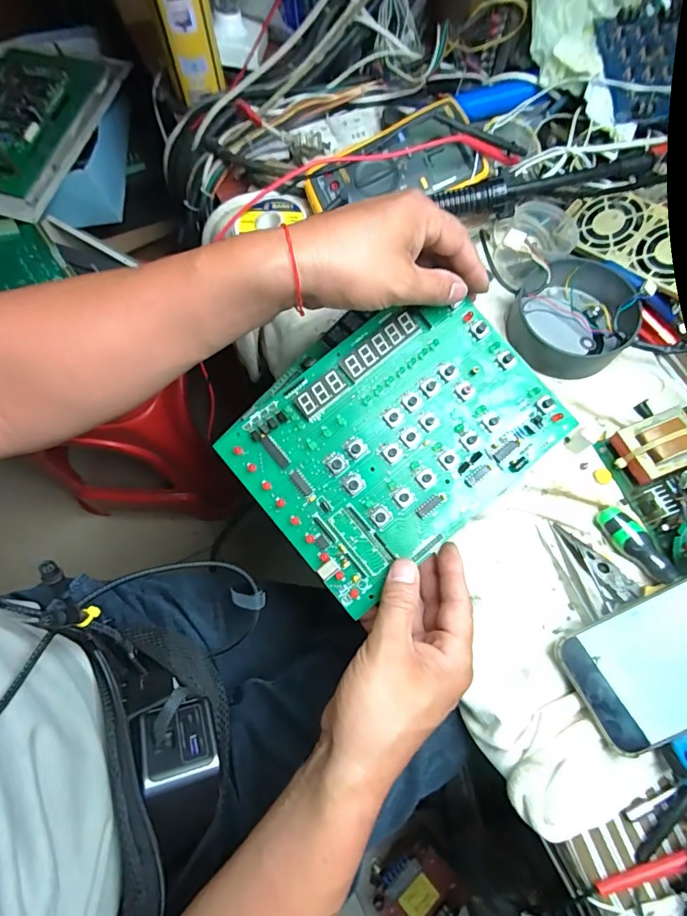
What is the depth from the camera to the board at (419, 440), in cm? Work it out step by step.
Opposite edges: (277, 527), (501, 335)
Actual span across the line of sight ~ 21.4 cm
Span in the image = sqrt((501 - 277)**2 + (527 - 335)**2) = 295 px
Focal length ~ 460 px
Depth = focal length * actual span / span in the image = 460 * 21.4 / 295 = 33.4 cm
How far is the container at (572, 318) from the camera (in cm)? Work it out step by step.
Opposite edges: (505, 321), (640, 320)
Actual span across the line of sight ~ 12.8 cm
Span in the image = sqrt((640 - 505)**2 + (321 - 320)**2) = 135 px
Depth = focal length * actual span / span in the image = 460 * 12.8 / 135 = 43.6 cm
